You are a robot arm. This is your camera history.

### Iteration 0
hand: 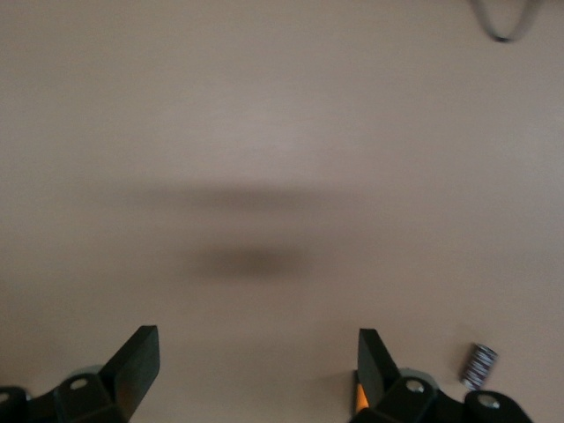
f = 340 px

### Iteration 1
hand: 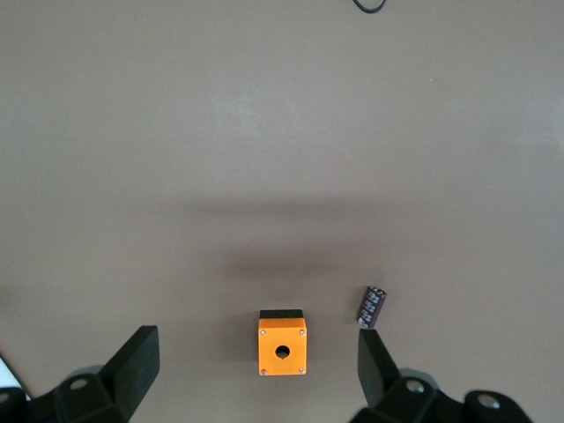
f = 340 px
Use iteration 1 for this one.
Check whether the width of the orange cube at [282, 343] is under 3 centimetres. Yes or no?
No
